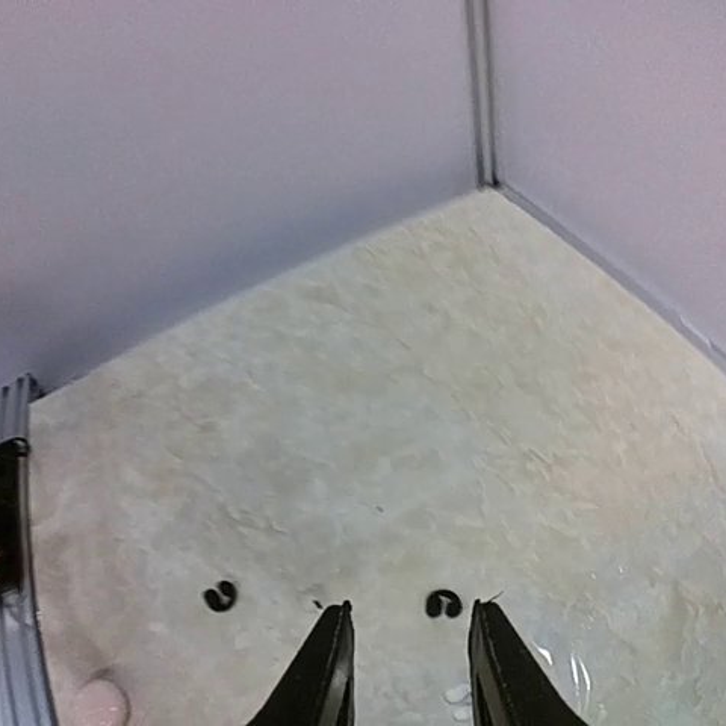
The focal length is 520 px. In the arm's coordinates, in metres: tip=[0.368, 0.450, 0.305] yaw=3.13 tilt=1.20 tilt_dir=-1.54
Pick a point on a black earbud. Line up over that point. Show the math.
Black earbud: pixel (223, 598)
Spot straight below the gripper: (459, 717)
Gap right in the picture ≈ -0.184 m
Gap up in the picture ≈ 0.093 m
Picture right, in the arm's axes = (cos(yaw), sin(yaw)) = (cos(3.13), sin(3.13)) = (-1.000, 0.012)
Picture up, in the arm's axes = (-sin(yaw), cos(yaw)) = (-0.012, -1.000)
Move = gap right × picture right + gap up × picture up = -0.184 × (-1.000, 0.012) + 0.093 × (-0.012, -1.000) = (0.183, -0.095) m
Target = tip + move = (0.368, 0.450) + (0.183, -0.095) = (0.551, 0.355) m
Length of the move = √(0.183² + (-0.095)²) = 0.206 m
Lined up already (within 0.02 m)? 0.206 ≥ 0.02, so no
